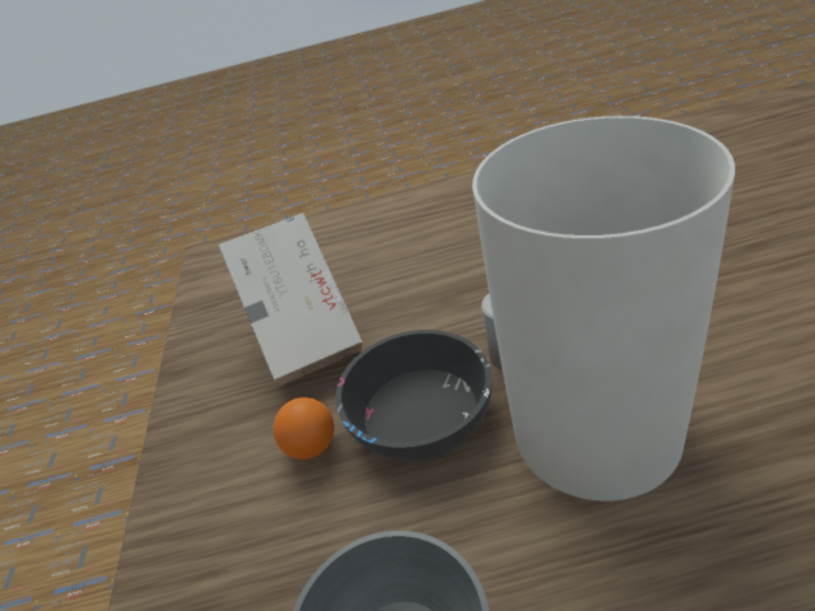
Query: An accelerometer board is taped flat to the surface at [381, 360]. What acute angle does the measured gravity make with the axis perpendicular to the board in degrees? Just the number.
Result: 73
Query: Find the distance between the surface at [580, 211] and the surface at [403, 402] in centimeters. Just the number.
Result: 18
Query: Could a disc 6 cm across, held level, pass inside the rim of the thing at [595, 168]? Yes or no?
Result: Yes
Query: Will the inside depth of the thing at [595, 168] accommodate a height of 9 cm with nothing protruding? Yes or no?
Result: Yes
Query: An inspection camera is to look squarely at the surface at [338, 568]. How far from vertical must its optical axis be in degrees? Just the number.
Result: 73
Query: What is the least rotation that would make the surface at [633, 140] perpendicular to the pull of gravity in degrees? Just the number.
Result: 90
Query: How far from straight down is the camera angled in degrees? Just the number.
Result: 52
